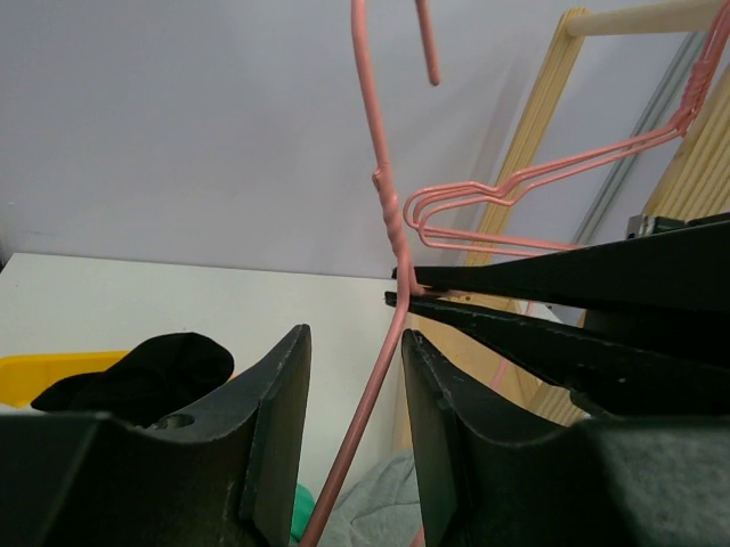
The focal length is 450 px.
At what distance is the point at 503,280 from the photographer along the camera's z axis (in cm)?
13.7

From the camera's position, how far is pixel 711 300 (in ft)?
0.308

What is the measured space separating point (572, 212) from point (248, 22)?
0.816 metres

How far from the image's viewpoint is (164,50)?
627 mm

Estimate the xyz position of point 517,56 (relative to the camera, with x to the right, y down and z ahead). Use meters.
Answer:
(0.271, -0.399, 0.794)

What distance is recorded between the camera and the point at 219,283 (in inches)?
31.68

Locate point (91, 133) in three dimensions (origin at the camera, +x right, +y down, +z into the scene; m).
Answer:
(-0.411, -0.216, 0.658)

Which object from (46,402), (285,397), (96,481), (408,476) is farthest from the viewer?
(408,476)

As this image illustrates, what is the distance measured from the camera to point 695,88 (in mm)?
328

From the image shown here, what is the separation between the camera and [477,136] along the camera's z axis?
86.3cm

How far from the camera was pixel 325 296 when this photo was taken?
86.2cm

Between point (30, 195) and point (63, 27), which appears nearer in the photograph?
point (63, 27)

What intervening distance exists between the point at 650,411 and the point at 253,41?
711 millimetres

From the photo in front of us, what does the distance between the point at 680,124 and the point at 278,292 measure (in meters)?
0.654

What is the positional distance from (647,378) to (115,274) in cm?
80.9

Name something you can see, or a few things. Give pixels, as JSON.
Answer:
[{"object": "hanger wire", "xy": [363, 399]}]

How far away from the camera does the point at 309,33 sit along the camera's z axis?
2.204ft

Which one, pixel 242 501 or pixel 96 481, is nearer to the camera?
pixel 96 481
